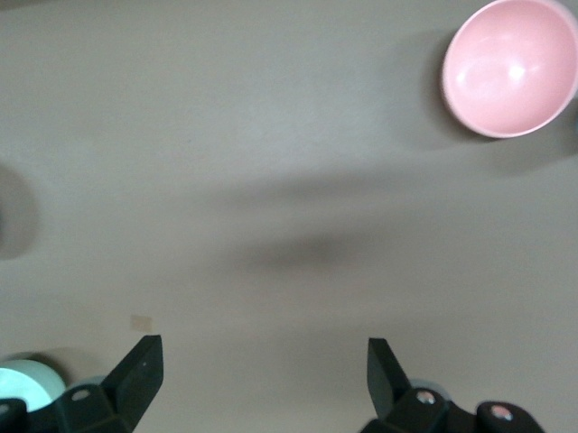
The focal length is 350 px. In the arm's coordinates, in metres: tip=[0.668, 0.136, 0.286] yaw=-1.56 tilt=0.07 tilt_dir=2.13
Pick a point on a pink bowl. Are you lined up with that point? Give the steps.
Pink bowl: at (510, 62)
Going straight down, the gripper lands at: (294, 229)
Error right in the picture ≈ 0.243 m
Error up in the picture ≈ 0.191 m
Picture right, in the arm's axes = (cos(yaw), sin(yaw)) = (cos(-1.56), sin(-1.56)) = (0.011, -1.000)
Picture up, in the arm's axes = (-sin(yaw), cos(yaw)) = (1.000, 0.011)
Move = error right * picture right + error up * picture up = 0.243 * (0.011, -1.000) + 0.191 * (1.000, 0.011) = (0.194, -0.241) m
Goal = tip + move = (0.668, 0.136) + (0.194, -0.241) = (0.862, -0.105) m
Length of the move = sqrt(0.194^2 + (-0.241)^2) = 0.309 m
Lined up (within 0.02 m)? 0.309 >= 0.02, so no
